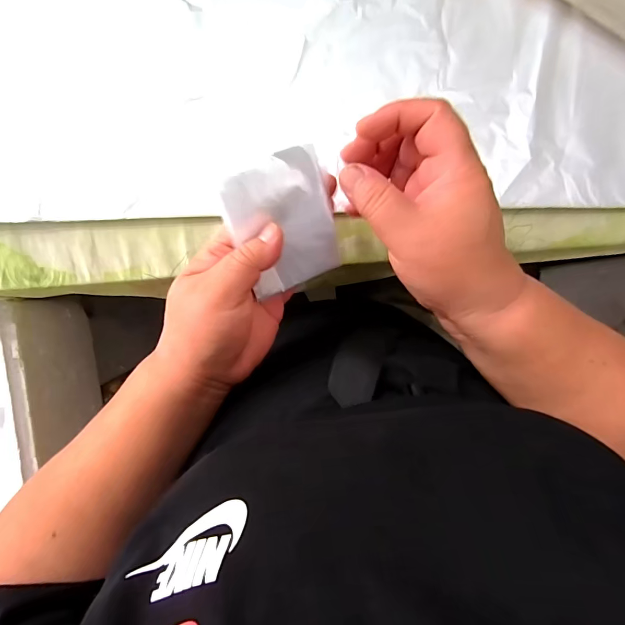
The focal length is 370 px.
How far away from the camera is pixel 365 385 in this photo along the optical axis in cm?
24.2

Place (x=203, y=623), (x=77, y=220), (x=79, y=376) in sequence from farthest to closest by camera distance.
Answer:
1. (x=79, y=376)
2. (x=77, y=220)
3. (x=203, y=623)

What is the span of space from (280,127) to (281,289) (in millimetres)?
148

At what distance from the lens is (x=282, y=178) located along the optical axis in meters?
0.222

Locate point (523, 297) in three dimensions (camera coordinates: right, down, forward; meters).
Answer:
(0.123, -0.009, 0.227)

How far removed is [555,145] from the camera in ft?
1.082

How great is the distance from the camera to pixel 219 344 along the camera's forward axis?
0.223 meters

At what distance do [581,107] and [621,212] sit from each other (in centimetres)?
9.6

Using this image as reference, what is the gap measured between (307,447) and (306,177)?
0.156m

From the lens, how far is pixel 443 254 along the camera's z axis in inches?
8.19

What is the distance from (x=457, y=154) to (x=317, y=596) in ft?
0.723

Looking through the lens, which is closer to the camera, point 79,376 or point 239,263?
point 239,263

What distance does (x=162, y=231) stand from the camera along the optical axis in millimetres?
301

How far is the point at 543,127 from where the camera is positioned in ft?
1.072

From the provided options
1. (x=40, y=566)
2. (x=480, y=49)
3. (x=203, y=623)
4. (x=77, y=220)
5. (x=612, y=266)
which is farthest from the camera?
(x=612, y=266)

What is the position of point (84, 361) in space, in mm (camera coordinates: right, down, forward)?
(-303, 64, 460)

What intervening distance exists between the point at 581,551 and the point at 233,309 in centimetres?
19.0

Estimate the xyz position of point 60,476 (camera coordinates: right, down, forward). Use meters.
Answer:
(-0.169, 0.110, 0.229)

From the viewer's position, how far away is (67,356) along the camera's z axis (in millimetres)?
418

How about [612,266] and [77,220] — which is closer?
[77,220]

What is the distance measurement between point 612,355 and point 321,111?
0.272 metres

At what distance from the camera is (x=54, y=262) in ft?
0.959

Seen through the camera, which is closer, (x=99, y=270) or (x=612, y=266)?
(x=99, y=270)
